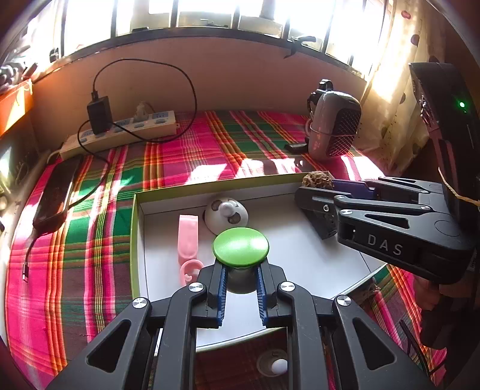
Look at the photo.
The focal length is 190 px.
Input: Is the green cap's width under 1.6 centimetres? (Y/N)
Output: N.
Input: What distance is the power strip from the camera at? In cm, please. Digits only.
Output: 28.9
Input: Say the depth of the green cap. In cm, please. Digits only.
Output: 10.5
